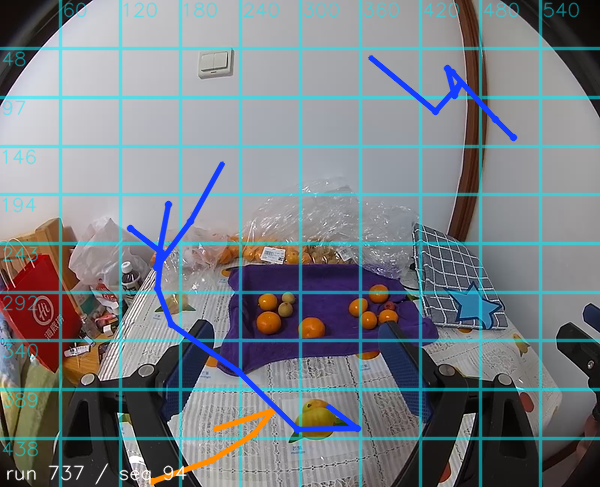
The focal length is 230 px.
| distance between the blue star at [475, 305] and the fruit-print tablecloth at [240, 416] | 21 inches. |
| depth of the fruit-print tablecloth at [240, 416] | 10 inches. |
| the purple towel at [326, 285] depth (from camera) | 20 inches. |
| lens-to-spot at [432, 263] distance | 20 inches. |
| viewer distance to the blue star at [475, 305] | 16 inches. |
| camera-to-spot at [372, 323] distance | 15 inches. |
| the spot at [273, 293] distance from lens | 19 inches. |
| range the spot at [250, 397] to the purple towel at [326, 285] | 12 inches. |
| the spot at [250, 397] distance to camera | 11 inches. |
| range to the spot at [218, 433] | 9 inches. |
